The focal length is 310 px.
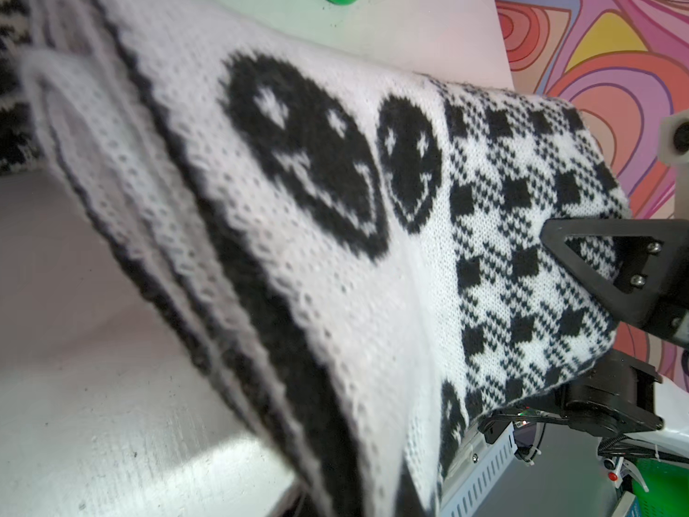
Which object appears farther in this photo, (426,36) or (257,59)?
(426,36)

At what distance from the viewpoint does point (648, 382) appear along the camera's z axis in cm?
32.9

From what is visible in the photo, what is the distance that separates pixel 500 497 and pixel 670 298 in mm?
325

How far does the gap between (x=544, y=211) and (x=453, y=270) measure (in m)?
0.083

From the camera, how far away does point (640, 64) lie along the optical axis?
481 mm

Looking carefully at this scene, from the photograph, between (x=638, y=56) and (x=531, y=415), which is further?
(x=638, y=56)

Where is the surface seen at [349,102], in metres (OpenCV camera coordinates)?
(0.002, -0.050, 0.108)

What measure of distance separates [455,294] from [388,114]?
0.340 feet

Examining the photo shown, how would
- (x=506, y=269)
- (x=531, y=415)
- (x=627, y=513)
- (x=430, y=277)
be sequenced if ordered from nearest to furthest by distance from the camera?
1. (x=430, y=277)
2. (x=506, y=269)
3. (x=531, y=415)
4. (x=627, y=513)

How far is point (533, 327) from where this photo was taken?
20.7 cm

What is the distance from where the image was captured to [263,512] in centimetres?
22.7

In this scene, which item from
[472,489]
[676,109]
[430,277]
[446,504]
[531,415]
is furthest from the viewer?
[676,109]

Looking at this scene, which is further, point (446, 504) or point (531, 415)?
point (531, 415)

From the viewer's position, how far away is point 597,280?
20.9 cm

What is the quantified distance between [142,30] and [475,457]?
0.444 m

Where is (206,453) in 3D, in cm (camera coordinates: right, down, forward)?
(-9.1, 12.1, 21.2)

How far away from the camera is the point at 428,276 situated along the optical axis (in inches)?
6.50

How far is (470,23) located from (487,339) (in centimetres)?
52.5

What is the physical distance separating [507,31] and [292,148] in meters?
0.781

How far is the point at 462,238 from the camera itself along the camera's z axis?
0.186 m

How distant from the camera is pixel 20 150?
154 mm

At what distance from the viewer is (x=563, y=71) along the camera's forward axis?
0.567 metres

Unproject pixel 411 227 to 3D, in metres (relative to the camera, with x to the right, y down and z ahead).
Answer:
(0.033, -0.014, 0.151)
